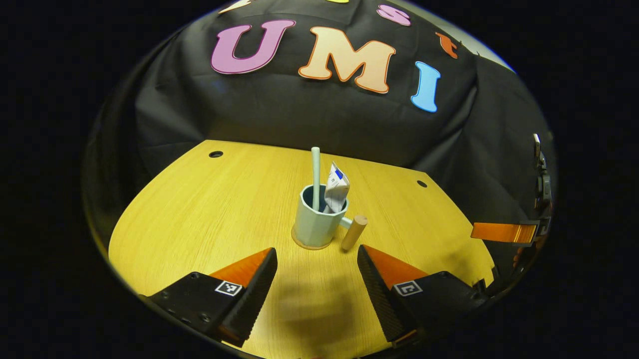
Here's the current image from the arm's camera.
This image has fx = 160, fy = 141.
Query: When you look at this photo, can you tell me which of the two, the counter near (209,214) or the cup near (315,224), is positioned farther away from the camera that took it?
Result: The counter is more distant.
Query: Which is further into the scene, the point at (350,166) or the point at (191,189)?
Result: The more distant is the point at (350,166).
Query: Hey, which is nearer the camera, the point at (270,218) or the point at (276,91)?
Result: The point at (270,218) is nearer.
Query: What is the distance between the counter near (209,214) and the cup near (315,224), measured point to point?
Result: It comes to 22.4 centimeters.
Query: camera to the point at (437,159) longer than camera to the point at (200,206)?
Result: yep
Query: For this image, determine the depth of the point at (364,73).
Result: Close to 42.6 centimeters.
